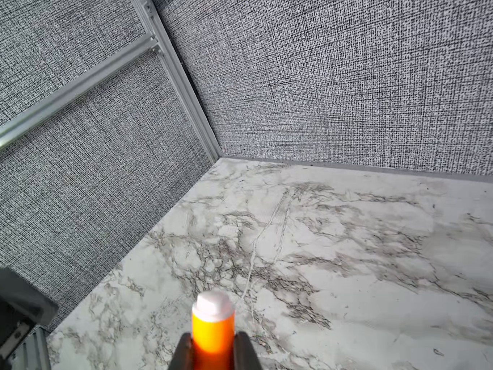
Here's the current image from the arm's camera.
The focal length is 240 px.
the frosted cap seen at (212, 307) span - 14 millimeters.
